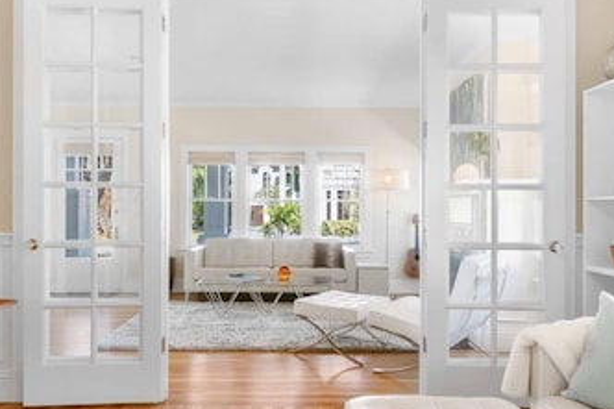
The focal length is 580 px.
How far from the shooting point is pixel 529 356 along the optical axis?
2362mm

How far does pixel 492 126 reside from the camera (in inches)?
126

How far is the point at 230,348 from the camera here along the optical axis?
4525mm

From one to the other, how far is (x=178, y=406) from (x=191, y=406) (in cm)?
7

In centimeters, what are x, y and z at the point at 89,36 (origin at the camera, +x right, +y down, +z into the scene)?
(-126, -98, 338)

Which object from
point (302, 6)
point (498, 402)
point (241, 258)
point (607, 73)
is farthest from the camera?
point (241, 258)

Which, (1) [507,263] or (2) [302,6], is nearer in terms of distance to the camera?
(1) [507,263]

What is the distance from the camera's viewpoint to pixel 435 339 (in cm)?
323

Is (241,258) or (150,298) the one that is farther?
(241,258)

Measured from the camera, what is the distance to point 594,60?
129 inches

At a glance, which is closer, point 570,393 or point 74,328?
point 570,393

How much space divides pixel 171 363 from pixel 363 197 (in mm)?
4364

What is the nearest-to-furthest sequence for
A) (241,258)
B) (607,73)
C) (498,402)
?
(498,402) < (607,73) < (241,258)

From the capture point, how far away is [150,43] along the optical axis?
3.29m

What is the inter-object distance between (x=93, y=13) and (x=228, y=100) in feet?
14.8

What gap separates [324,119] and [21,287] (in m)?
5.28

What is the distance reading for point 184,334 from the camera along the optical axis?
16.4 feet

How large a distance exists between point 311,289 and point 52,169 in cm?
375

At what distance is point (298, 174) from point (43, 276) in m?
4.96

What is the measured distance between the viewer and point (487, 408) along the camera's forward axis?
211 centimetres

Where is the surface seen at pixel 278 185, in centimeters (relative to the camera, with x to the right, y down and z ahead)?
(-39, -25, 796)

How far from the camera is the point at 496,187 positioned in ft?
10.5

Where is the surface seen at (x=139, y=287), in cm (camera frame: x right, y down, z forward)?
(-95, 47, 329)
